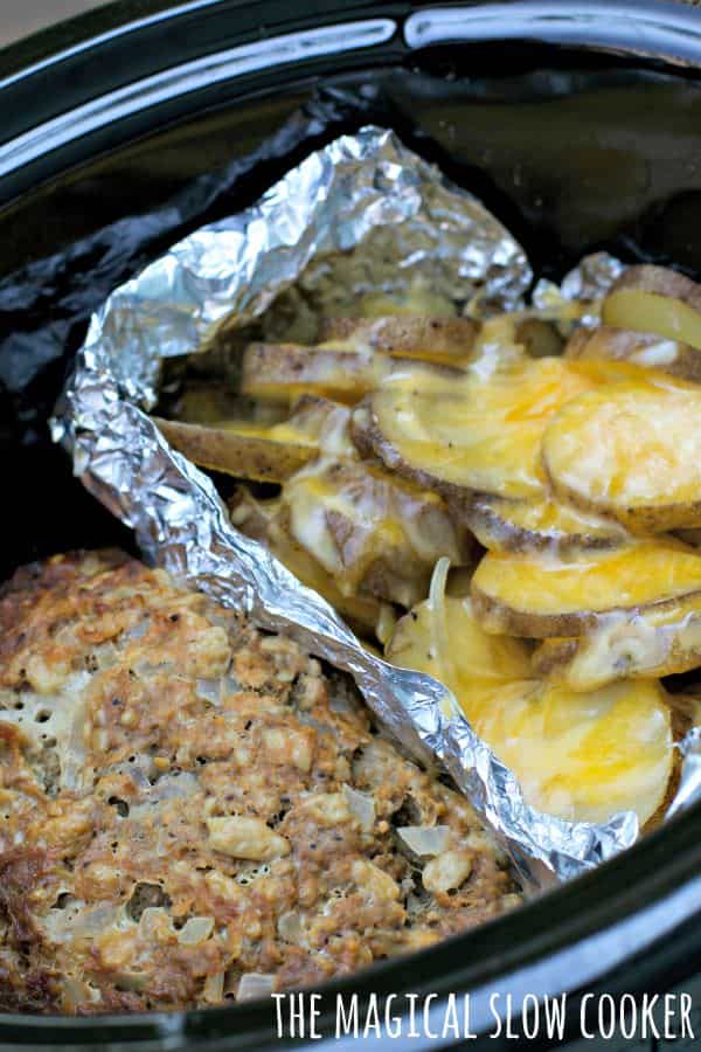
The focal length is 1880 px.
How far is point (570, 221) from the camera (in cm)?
53.3
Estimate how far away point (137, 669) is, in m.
0.453
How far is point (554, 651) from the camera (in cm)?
43.4
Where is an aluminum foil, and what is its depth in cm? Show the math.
Pixel: (182, 507)
Edges: (241, 215), (527, 887)
Size in pixels = sqrt((527 - 241)^2 + (887 - 215)^2) = 730 px
Real size ≈ 20.0 cm
Depth = focal length * real size / size in pixels = 1880 * 20.0 / 730 = 51.5 cm
